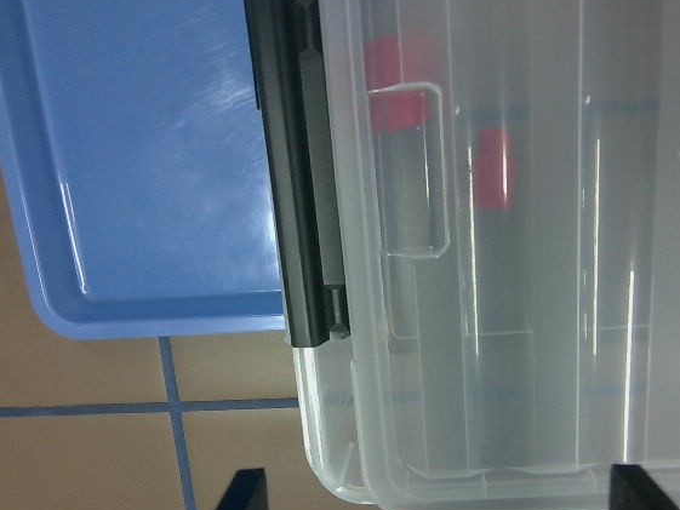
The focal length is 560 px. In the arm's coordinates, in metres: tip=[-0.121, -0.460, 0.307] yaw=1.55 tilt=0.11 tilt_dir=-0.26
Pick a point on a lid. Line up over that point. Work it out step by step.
Lid: at (133, 156)
Spot straight below the gripper: (418, 265)
Gap right in the image ≈ -0.225 m
Gap up in the image ≈ 0.092 m
Image right, in the arm's axes = (cos(yaw), sin(yaw)) = (cos(1.55), sin(1.55)) = (0.021, 1.000)
Image up, in the arm's axes = (-sin(yaw), cos(yaw)) = (-1.000, 0.021)
Move = gap right × image right + gap up × image up = -0.225 × (0.021, 1.000) + 0.092 × (-1.000, 0.021) = (-0.097, -0.223) m
Goal = tip + move = (-0.121, -0.460) + (-0.097, -0.223) = (-0.218, -0.683) m
Length of the move = √((-0.097)² + (-0.223)²) = 0.243 m
Lined up already (within 0.02 m)? 0.243 ≥ 0.02, so no
